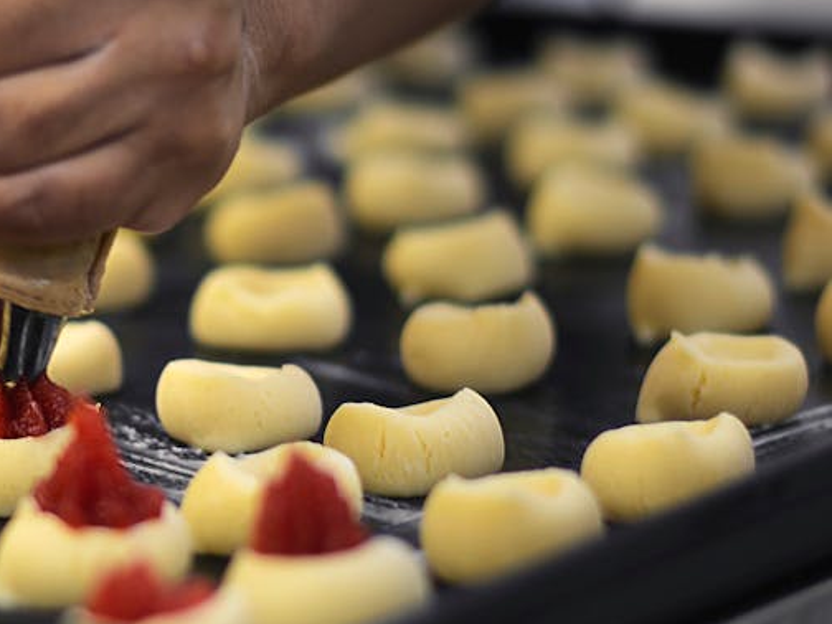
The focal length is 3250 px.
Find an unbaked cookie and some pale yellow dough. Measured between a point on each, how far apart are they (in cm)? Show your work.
Unbaked cookie: pixel (418, 441), depth ≈ 69.3 cm
Pale yellow dough: pixel (78, 555), depth ≈ 60.7 cm
Difference across the image ≈ 7.1 cm
Depth difference = 69.3 - 60.7 = 8.6 cm
Straight-line distance = √(difference across the image² + depth difference²) = √(7.1² + 8.6²) = 11.2 cm
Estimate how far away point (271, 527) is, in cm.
60.1
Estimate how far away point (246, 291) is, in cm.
82.5
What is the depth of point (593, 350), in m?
0.810
